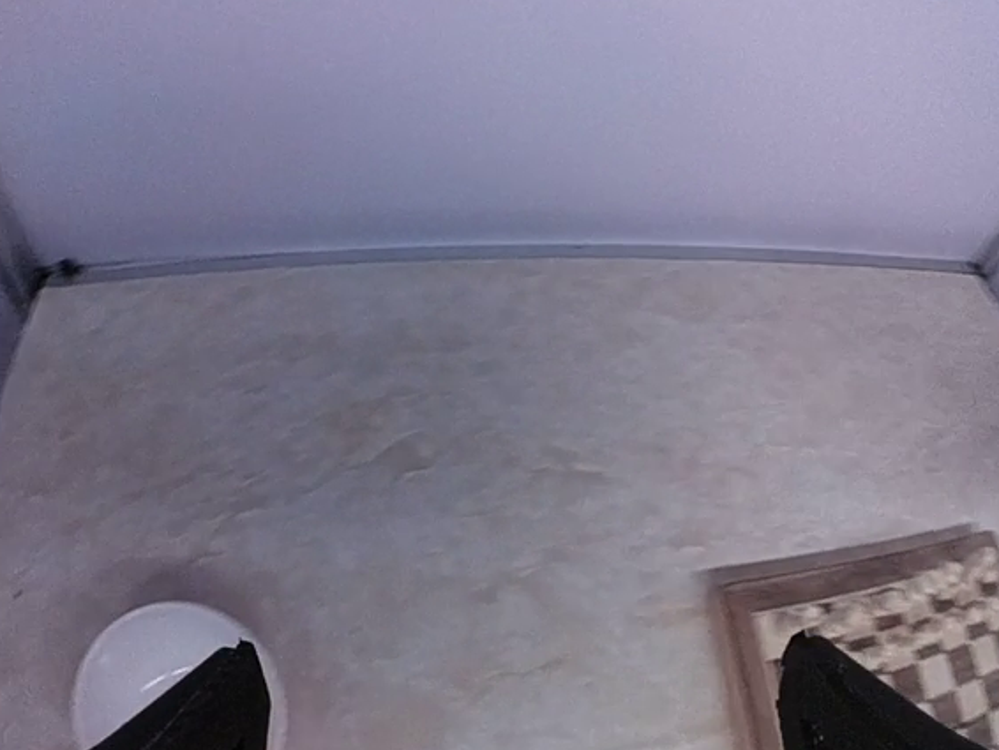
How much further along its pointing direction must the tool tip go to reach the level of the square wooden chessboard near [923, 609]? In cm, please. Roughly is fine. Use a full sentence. For the fingertips to be even with the square wooden chessboard near [923, 609], the arm must advance 19 centimeters.
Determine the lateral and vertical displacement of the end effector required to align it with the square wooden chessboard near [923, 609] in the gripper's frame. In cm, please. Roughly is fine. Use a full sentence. Aligning the claw with the square wooden chessboard near [923, 609] in the gripper's own frame takes 30 centimeters right and 23 centimeters down.
